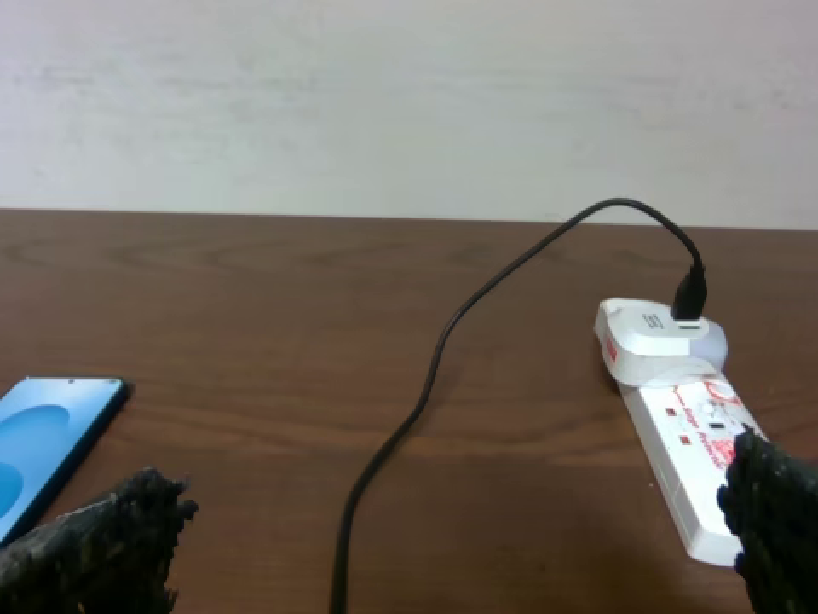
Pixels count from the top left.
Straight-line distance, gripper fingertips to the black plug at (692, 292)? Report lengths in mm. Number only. 292
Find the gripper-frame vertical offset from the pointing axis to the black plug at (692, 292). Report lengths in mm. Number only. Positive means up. -62
